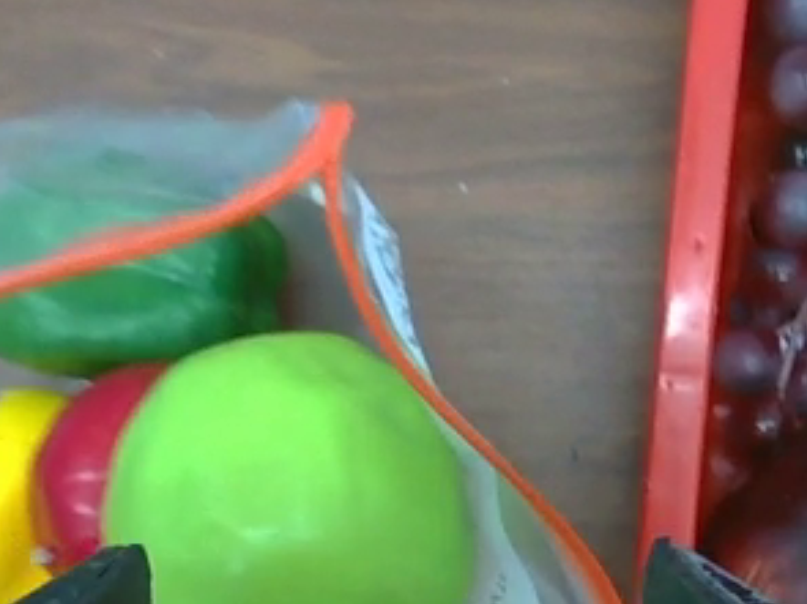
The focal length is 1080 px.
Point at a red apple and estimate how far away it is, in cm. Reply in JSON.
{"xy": [72, 463], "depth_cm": 26.7}
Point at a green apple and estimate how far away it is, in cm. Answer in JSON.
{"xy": [285, 479], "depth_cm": 19.6}
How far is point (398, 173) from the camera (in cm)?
35.8
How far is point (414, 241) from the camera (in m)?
0.356
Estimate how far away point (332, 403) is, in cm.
20.5
